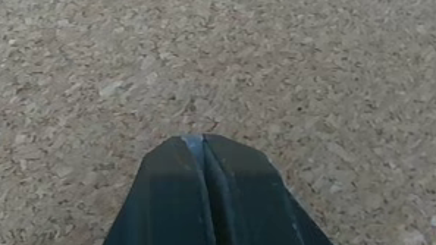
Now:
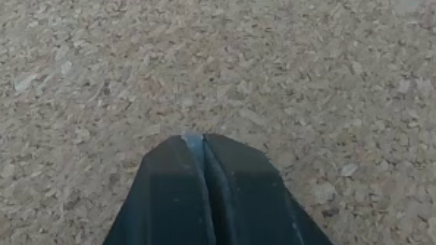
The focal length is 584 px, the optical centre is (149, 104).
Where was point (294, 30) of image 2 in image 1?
[384, 67]
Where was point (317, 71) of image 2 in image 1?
[407, 113]
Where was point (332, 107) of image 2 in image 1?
[422, 152]
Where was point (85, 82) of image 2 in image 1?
[171, 96]
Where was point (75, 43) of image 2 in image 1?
[161, 54]
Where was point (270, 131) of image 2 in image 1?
[358, 169]
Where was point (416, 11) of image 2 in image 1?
out of view
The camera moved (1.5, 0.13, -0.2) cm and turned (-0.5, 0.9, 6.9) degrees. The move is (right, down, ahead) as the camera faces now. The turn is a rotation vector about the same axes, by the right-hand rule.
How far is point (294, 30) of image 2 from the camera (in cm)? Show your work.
Same point in image 1: (384, 67)
Lens distortion: small
Corrected for the turn = (384, 67) rotated by (0.5, -0.9, -6.9) degrees = (367, 35)
Shift in x = 367 − 294 = 73 px
Pixels from centre = 367 − 149 = 218 px
Depth = (focal length × move right − pixels from centre × move ahead) / shift = (584 × 1.5 − 218 × (-0.2)) / 73 = (876 − (-43.6)) / 73 = 919.6 / 73 = 12.6 cm
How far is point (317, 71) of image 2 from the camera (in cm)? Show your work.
Same point in image 1: (407, 113)
Lens distortion: small
Corrected for the turn = (407, 113) rotated by (0.5, -0.9, -6.9) degrees = (395, 78)
Shift in x = 395 − 317 = 78 px
Pixels from centre = 395 − 149 = 246 px
Depth = (focal length × move right − pixels from centre × move ahead) / shift = (584 × 1.5 − 246 × (-0.2)) / 78 = (876 − (-49.2)) / 78 = 925.2 / 78 = 11.9 cm
